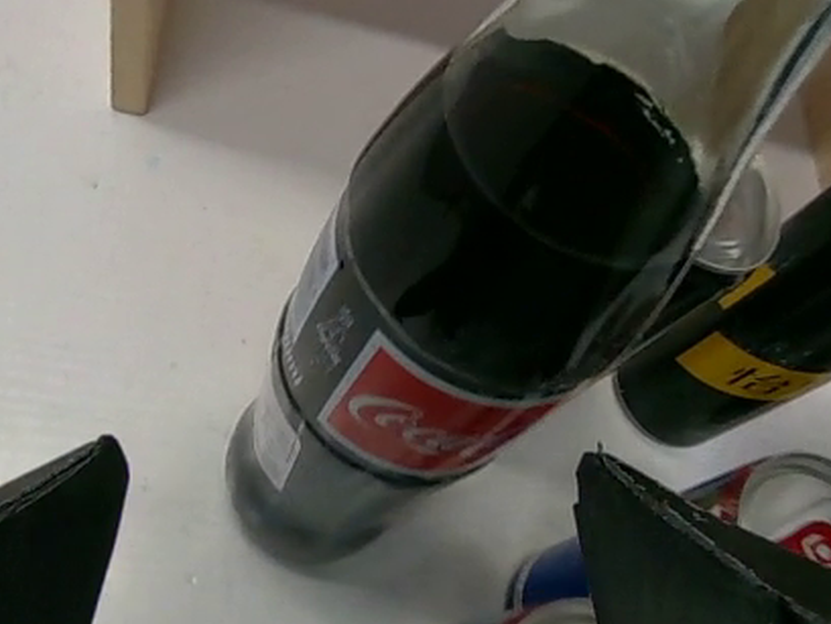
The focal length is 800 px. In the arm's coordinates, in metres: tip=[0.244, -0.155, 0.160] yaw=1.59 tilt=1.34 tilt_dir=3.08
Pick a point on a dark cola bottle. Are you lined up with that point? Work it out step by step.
Dark cola bottle: pixel (515, 224)
Going straight down, the gripper lands at: (223, 593)
Offset right in the picture ≈ 0.008 m
Offset up in the picture ≈ 0.022 m
Picture right, in the arm's axes = (cos(yaw), sin(yaw)) = (cos(1.59), sin(1.59)) = (-0.019, 1.000)
Picture up, in the arm's axes = (-sin(yaw), cos(yaw)) = (-1.000, -0.019)
Move = offset right × picture right + offset up × picture up = 0.008 × (-0.019, 1.000) + 0.022 × (-1.000, -0.019) = (-0.022, 0.008) m
Goal = tip + move = (0.244, -0.155) + (-0.022, 0.008) = (0.222, -0.147) m
Length of the move = √((-0.022)² + 0.008²) = 0.023 m
Lined up (within 0.02 m)? 0.023 ≥ 0.02, so no
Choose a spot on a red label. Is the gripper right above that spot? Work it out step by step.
Red label: pixel (393, 415)
Going straight down, the gripper lands at: (223, 593)
Offset right in the picture ≈ 0.008 m
Offset up in the picture ≈ 0.012 m
Picture right, in the arm's axes = (cos(yaw), sin(yaw)) = (cos(1.59), sin(1.59)) = (-0.019, 1.000)
Picture up, in the arm's axes = (-sin(yaw), cos(yaw)) = (-1.000, -0.019)
Move = offset right × picture right + offset up × picture up = 0.008 × (-0.019, 1.000) + 0.012 × (-1.000, -0.019) = (-0.012, 0.008) m
Goal = tip + move = (0.244, -0.155) + (-0.012, 0.008) = (0.232, -0.147) m
Length of the move = √((-0.012)² + 0.008²) = 0.014 m
Lined up (within 0.02 m)? 0.014 < 0.02, so yes
